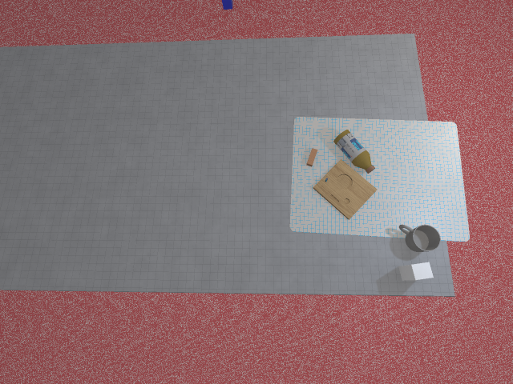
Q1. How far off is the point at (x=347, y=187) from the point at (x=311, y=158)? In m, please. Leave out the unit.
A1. 0.159

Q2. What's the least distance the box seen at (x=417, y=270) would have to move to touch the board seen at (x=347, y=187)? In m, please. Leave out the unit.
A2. 0.207

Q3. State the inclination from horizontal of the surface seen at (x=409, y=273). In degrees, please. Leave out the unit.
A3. 89

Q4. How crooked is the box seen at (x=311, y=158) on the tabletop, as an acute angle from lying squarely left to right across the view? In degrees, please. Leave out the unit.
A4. 70

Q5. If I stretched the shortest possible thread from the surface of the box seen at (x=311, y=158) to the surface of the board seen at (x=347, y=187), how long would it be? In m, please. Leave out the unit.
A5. 0.054

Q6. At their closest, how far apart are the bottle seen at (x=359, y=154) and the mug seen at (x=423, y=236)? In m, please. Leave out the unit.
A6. 0.193

